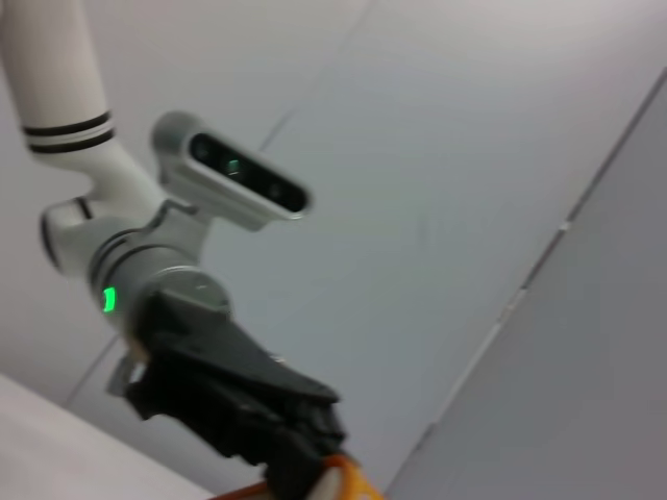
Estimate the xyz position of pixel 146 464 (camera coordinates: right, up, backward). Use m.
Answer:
(-0.218, -0.239, -0.716)

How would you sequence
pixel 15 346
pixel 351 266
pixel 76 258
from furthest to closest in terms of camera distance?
pixel 351 266 > pixel 15 346 > pixel 76 258

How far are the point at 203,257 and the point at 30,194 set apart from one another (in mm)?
205

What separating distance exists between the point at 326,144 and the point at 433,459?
45.4 cm

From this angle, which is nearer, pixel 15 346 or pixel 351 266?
pixel 15 346

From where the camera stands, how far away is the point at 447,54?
86.8 centimetres

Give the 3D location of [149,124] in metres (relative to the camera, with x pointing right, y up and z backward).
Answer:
(-0.226, 0.151, -0.753)

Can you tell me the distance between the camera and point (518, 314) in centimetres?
91.9

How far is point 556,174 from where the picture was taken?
0.941 metres

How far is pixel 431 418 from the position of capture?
914 mm

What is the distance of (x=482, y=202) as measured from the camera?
0.908m

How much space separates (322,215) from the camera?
2.740ft

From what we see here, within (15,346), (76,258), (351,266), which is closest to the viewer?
(76,258)

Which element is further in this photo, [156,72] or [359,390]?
[359,390]

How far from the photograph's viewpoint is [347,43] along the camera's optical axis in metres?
0.822

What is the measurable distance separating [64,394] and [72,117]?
453 millimetres

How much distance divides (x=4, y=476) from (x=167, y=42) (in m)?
0.496

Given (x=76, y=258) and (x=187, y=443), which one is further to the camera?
(x=187, y=443)

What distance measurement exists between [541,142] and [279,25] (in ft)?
1.353

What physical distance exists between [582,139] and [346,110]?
14.64 inches

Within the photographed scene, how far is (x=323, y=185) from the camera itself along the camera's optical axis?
0.832m

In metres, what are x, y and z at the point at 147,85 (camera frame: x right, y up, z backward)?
(-0.227, 0.195, -0.746)

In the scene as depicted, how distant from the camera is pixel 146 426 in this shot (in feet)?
2.593
